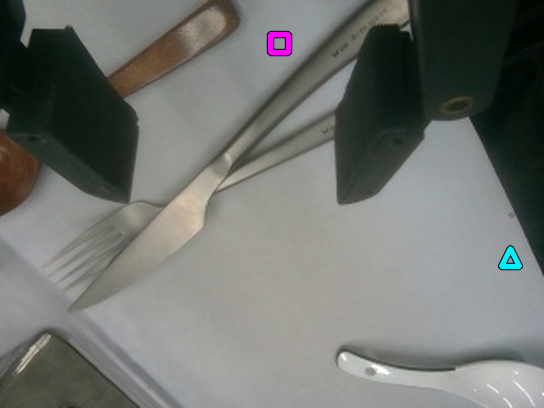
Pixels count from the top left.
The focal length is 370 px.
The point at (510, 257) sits 203 mm from the camera.
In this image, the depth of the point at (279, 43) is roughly 166 mm.
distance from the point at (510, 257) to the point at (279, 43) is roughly 168 mm
